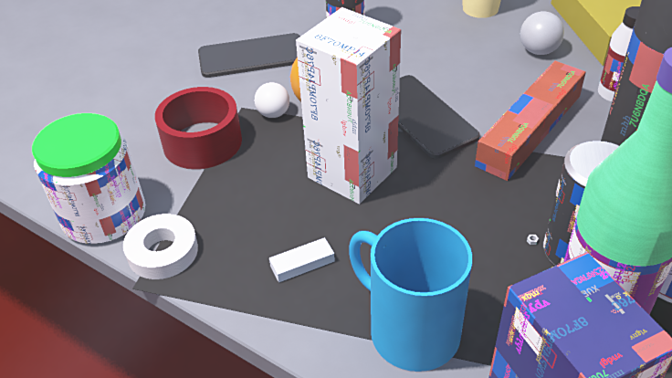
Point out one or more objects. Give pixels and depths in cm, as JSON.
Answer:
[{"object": "mug", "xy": [415, 267], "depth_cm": 65.0}, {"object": "phone", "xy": [247, 55], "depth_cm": 97.4}, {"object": "block", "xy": [301, 259], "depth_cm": 70.4}]

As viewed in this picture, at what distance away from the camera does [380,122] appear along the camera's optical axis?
73.5 centimetres

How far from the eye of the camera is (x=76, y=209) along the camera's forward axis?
27.83 inches

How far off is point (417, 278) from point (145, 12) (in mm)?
653

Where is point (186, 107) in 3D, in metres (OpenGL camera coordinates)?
(-0.179, 0.098, -0.862)

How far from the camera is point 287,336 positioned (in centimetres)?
65.9

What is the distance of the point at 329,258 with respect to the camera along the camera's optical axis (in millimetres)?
712

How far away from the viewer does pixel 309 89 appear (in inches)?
28.05

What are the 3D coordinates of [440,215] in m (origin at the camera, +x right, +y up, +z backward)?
(0.111, -0.029, -0.759)

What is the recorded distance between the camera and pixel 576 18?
0.989 metres

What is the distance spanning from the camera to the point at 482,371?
62.5 cm

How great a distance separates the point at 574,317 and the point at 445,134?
40.0cm

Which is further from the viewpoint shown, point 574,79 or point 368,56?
point 574,79

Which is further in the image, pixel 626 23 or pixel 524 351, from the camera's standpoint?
pixel 626 23

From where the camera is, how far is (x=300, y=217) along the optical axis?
2.508ft

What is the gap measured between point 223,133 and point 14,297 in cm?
134.9

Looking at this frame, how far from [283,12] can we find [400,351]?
622 mm

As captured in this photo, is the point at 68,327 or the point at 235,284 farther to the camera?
the point at 68,327
